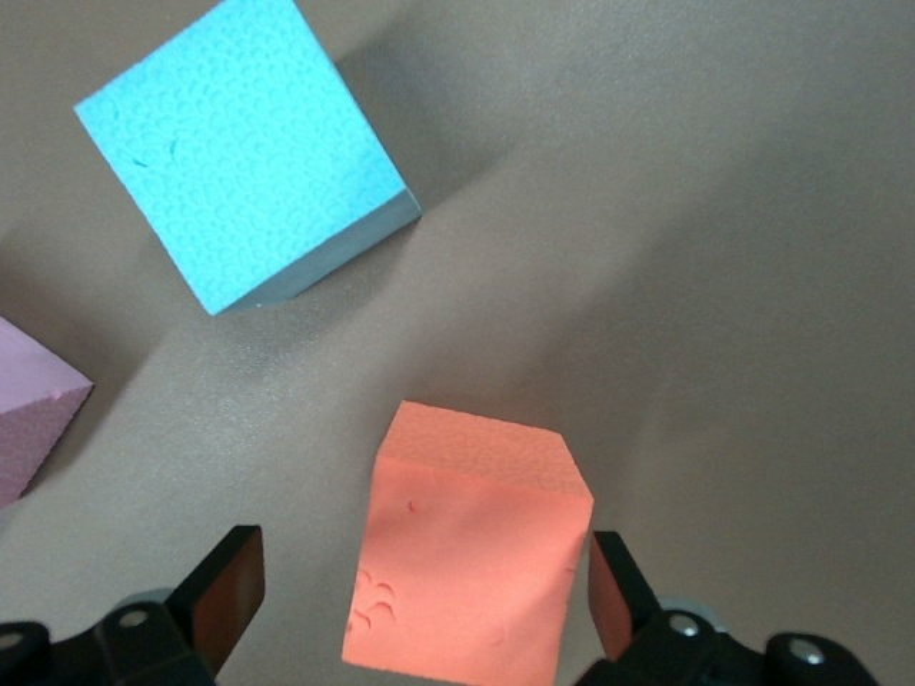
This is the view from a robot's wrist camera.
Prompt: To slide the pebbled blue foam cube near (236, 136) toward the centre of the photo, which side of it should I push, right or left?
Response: Left

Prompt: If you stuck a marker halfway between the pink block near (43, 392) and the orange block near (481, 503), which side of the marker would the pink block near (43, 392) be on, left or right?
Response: Left

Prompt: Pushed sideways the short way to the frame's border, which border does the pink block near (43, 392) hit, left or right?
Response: Left

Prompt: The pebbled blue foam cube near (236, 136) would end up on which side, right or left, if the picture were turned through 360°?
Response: Left

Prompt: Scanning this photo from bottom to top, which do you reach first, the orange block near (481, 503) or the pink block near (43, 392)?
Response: The orange block

